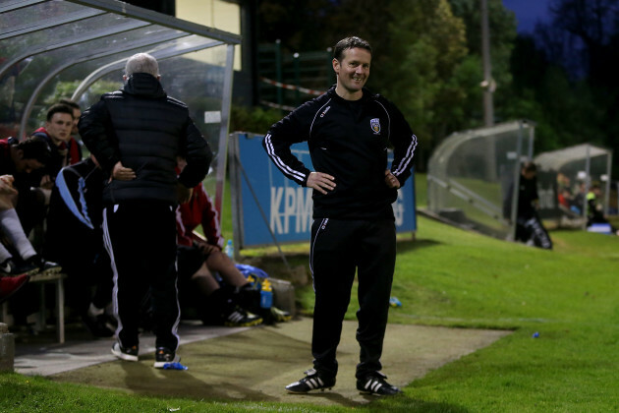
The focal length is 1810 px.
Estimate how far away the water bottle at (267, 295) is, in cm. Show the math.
Endpoints: (266, 278), (266, 308)
Actual size ≈ 29.5 cm
Apparent size = 308 − 278 = 30 px
Depth = focal length × actual size / apparent size = 1810 × 29.5 / 30 = 1779.8 cm
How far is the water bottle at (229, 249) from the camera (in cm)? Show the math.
Endpoints: (229, 239), (231, 258)
Actual size ≈ 22.0 cm
Apparent size = √((231 − 229)² + (258 − 239)²) = 19 px
Depth = focal length × actual size / apparent size = 1810 × 22.0 / 19 = 2095.8 cm
